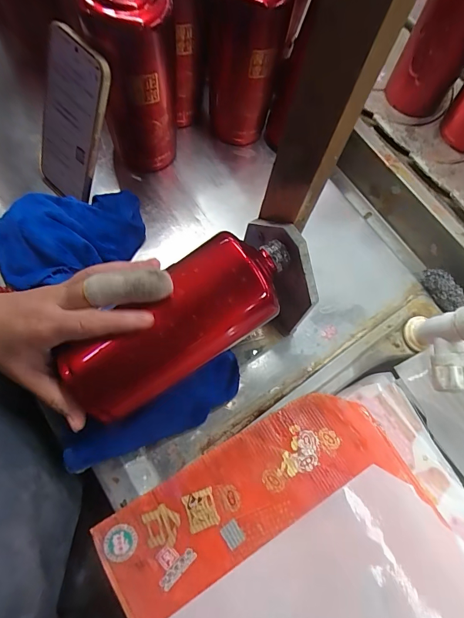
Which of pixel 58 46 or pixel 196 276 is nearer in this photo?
pixel 196 276

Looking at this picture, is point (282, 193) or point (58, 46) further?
point (58, 46)

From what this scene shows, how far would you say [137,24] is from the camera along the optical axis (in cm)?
30.5

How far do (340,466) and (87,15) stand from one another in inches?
17.79

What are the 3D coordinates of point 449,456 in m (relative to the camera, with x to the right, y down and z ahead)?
(0.252, 0.171, 0.389)

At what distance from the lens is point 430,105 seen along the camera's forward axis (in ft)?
1.64

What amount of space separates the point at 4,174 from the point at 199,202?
21.7cm

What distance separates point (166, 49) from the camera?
35.3cm

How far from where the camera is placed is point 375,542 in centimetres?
30.9

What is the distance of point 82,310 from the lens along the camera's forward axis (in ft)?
0.85

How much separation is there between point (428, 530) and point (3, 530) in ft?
1.15

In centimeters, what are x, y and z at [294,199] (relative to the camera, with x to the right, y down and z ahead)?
(5.0, -8.6, 27.8)

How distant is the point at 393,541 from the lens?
0.31 metres

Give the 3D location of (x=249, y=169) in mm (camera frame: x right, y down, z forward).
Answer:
(25, -191, 494)

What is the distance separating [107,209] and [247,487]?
32.2 cm

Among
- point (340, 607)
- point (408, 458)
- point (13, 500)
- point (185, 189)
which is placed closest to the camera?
point (13, 500)

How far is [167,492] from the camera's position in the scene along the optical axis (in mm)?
313

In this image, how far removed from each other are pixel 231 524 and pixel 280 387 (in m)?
0.14

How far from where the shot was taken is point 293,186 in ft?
0.89

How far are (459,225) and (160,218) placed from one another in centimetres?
36.8

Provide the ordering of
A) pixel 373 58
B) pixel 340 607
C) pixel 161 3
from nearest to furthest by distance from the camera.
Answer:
pixel 373 58
pixel 340 607
pixel 161 3

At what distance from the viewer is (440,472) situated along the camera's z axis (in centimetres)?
37.3

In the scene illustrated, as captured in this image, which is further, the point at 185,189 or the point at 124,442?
the point at 185,189
